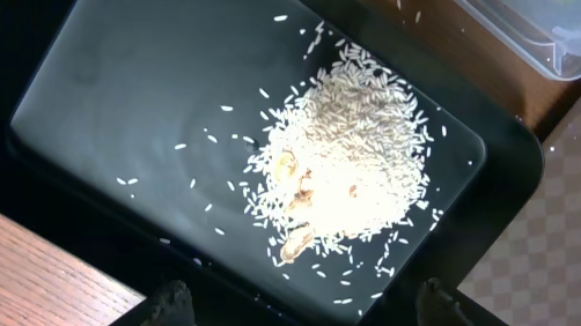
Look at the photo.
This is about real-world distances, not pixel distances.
Question: Measure the spot at pixel 361,73 to the spot at pixel 491,125, straight line.
Answer: 77 millimetres

Question: please estimate depth for the spot at pixel 491,125
Answer: 202 millimetres

Question: Determine whether the spot at pixel 395,61 is located at a distance greater than 400 millimetres from the camera. Answer yes or no.
Answer: no

Question: Estimate the camera's range to the spot at pixel 361,73.
Answer: 215 millimetres

Question: Judge whether the spot at pixel 405,36 lies more than 320 millimetres away from the camera. Answer yes or no.
Answer: no

